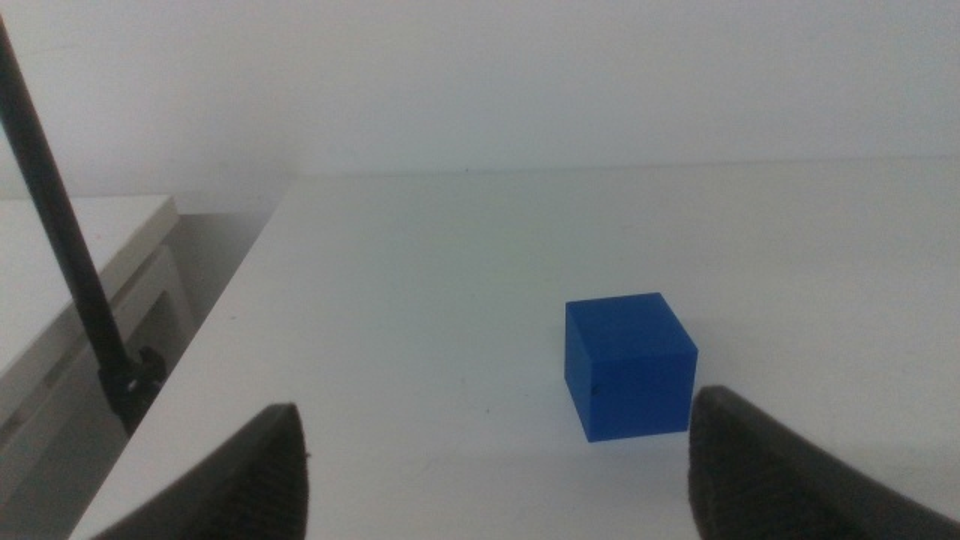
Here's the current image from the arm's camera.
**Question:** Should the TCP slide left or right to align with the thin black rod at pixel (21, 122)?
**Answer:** left

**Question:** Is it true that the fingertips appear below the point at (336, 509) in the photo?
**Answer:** no

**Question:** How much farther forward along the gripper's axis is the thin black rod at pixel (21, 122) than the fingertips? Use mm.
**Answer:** about 303 mm

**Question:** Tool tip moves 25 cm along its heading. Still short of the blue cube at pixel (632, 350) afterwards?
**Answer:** no

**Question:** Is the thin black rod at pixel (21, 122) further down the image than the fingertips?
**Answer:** no

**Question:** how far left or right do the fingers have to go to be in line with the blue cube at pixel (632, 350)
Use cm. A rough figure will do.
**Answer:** right: 7 cm

